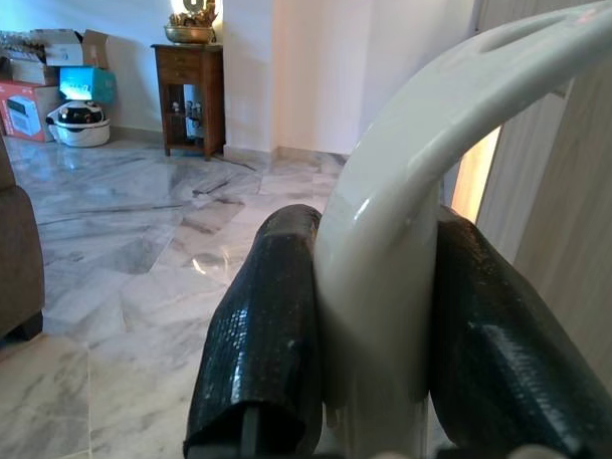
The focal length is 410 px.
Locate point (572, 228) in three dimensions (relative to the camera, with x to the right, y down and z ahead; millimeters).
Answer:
(394, -2, 592)

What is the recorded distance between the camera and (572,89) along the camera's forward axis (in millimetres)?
523

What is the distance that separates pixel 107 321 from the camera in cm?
119.4

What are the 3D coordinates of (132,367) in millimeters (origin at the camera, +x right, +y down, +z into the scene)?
(-446, 353, 1049)

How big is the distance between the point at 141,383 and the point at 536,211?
3.086ft

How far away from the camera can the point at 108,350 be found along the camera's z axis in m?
1.100

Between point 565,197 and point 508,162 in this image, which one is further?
point 508,162

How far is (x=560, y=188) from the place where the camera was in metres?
0.577

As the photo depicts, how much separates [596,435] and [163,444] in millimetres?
967

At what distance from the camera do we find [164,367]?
41.40 inches

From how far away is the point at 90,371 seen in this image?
1.033m

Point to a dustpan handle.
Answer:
(392, 239)

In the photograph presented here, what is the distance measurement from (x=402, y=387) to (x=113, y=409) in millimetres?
1055

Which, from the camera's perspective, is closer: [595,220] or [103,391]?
[595,220]

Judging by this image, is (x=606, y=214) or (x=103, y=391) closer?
(x=606, y=214)

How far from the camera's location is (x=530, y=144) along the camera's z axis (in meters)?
0.689

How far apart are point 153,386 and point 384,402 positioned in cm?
106.3

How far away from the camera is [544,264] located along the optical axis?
2.055 feet
